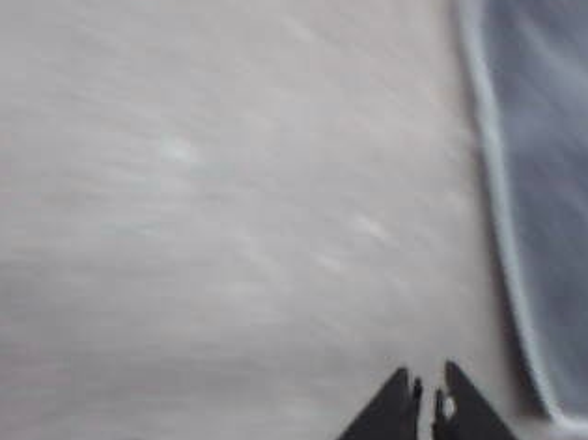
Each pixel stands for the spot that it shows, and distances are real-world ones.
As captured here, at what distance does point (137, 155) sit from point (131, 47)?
0.046 m

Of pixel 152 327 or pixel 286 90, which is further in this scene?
pixel 286 90

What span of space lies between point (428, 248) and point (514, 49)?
0.118m

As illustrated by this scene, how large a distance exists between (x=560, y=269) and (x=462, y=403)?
0.248 metres

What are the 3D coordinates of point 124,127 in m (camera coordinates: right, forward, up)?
(-0.061, 0.321, 0.034)

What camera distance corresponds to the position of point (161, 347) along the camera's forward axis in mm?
293

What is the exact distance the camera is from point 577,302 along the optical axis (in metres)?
0.338

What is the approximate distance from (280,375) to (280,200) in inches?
2.63

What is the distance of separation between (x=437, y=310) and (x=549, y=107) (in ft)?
0.398

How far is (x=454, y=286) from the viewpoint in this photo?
1.080ft

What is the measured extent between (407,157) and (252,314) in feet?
0.311

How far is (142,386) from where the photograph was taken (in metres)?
0.287

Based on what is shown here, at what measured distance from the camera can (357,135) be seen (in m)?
0.346

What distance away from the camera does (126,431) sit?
0.280m

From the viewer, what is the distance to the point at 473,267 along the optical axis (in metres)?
0.335

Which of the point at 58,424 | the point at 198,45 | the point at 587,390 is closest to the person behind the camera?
the point at 58,424

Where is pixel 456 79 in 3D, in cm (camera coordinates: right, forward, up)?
(7.2, 37.1, 6.3)

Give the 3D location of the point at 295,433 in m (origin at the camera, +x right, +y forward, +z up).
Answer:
(0.001, 0.293, -0.072)

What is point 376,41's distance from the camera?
14.48 inches

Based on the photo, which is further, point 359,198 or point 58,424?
point 359,198

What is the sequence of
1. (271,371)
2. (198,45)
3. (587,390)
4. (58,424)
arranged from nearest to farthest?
1. (58,424)
2. (271,371)
3. (587,390)
4. (198,45)

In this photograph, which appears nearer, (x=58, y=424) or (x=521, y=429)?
(x=58, y=424)

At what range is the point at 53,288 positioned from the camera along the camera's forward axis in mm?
292
